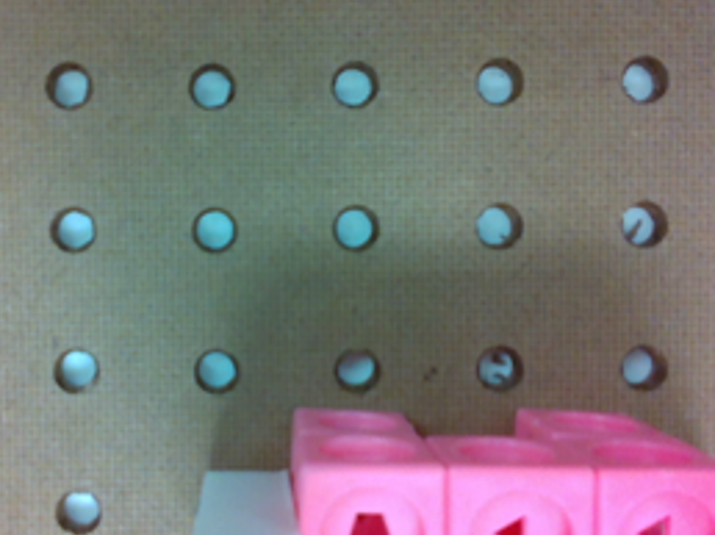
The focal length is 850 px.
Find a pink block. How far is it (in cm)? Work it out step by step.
Location: (519, 494)
Edge pixels: (450, 519), (591, 519)
Size in pixels = 591 - 450 = 141 px
Actual size ≈ 1.9 cm
Distance = focal length * actual size / size in pixels = 850 * 1.9 / 141 = 11.5 cm
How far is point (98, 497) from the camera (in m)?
0.149
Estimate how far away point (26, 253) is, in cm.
14.8
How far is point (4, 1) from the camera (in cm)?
14.7
